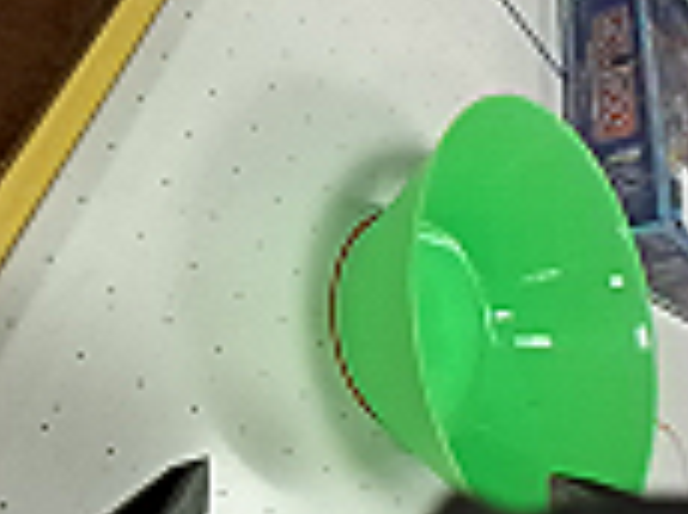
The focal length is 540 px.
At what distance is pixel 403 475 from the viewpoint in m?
0.28

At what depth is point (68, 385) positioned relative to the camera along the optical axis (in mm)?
176

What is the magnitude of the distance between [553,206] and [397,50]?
129 mm

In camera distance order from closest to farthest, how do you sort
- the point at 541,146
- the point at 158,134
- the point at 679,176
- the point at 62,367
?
1. the point at 62,367
2. the point at 158,134
3. the point at 541,146
4. the point at 679,176

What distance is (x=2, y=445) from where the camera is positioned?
0.524ft

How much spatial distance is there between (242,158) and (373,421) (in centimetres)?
14.3

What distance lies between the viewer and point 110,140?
0.653 ft

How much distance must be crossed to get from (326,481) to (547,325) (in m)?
0.16

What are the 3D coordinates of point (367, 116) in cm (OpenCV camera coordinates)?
(1.2, -7.8, 30.4)

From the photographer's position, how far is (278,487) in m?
0.23

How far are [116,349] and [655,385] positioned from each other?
267mm

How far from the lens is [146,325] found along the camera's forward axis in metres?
0.20

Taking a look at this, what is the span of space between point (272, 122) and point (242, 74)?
0.085 ft

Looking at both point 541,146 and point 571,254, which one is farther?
point 571,254

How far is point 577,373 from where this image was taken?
31.9 centimetres

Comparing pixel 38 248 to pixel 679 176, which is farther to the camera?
pixel 679 176

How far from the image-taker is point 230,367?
0.723 feet

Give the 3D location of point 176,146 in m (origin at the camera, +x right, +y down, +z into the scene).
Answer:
(-0.070, -0.046, 0.218)

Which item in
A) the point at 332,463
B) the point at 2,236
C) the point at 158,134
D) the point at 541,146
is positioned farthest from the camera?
the point at 541,146

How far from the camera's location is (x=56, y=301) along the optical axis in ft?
0.58

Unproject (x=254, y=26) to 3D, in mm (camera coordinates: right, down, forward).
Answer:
(-44, -112, 258)

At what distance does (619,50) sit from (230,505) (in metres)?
0.45

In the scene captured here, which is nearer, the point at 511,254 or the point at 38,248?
the point at 38,248
